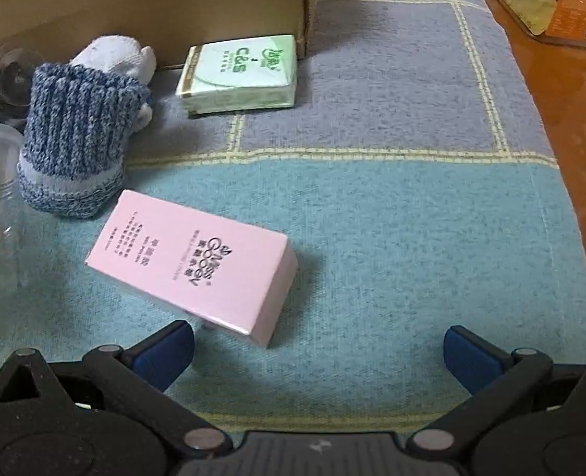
Say which is nearer to the lens: the pink box at pixel 193,262 or the surface at 56,388.
surface at 56,388
Which is farther away in this picture, the surface at 97,94 or the surface at 89,173?
surface at 89,173
What is the depth value of the surface at 554,331? In cm, please. A rough figure will do. Digits only.
14
depth of the surface at 455,273
In cm, please. A rough figure will do. Digits only.
16
does the camera sit more than 20 centimeters from the surface at 237,230
No
